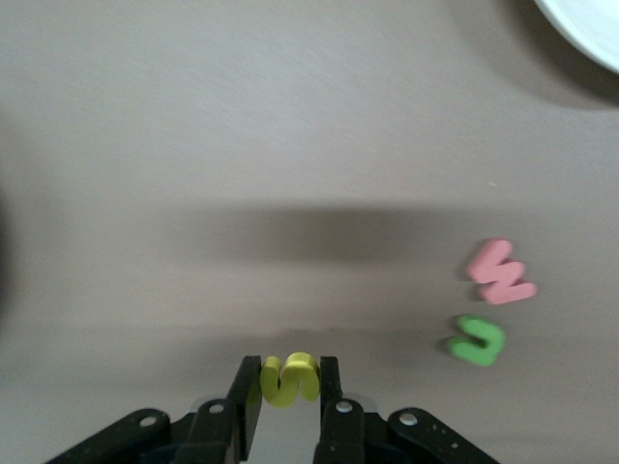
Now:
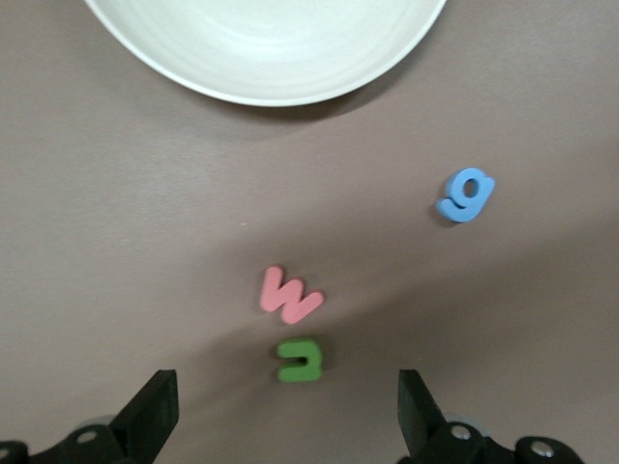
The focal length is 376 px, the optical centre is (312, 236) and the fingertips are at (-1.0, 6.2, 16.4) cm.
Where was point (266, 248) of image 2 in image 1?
[507, 219]
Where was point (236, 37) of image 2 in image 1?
out of view
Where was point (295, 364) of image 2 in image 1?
[473, 343]
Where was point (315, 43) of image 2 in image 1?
out of view
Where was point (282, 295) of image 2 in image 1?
[498, 272]
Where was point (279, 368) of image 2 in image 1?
[454, 339]
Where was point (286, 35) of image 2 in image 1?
out of view
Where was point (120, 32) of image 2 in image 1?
out of view
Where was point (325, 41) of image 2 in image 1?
out of view
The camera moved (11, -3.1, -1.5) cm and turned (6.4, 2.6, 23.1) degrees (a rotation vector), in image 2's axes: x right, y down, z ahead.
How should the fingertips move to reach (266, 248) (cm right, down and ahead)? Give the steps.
Match in image 1: (507, 219)
Lens distortion: small
Corrected for the turn = (507, 219) rotated by (-6.4, -2.6, -23.1) degrees = (471, 190)
Shift in x = 471 - 266 = 205 px
Pixels from centre = 471 - 312 = 159 px
Depth = (focal length * move right - pixels from centre * move ahead) / shift = (376 * 11 - 159 * (-1.5)) / 205 = (4136 - (-238.5)) / 205 = 4374.5 / 205 = 21.3 cm
Right of the camera = (x - centre x) * depth / focal length = (266 - 312) * 21.3 / 376 = -2.6 cm
Down from the camera = (y - centre y) * depth / focal length = (248 - 236) * 21.3 / 376 = 0.7 cm
From the fingertips = (right, down, depth) - fingertips = (-2.6, 0.7, 21.3) - (-1.0, 6.2, 16.4) = (-1.6, -5.5, 4.9) cm
If I closed now, would that point be between the fingertips? no
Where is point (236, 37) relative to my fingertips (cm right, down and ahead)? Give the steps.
Match in image 1: out of view, so can't triangulate
Depth by eye ~ 19.7 cm
Right of the camera = (x - centre x) * depth / focal length = (236 - 312) * 19.7 / 376 = -4.0 cm
Down from the camera = (y - centre y) * depth / focal length = (37 - 236) * 19.7 / 376 = -10.4 cm
From the fingertips = (right, down, depth) - fingertips = (-4.0, -10.4, 19.7) - (-1.0, 6.2, 16.4) = (-3.0, -16.6, 3.3) cm
If I closed now, would that point be between the fingertips? no
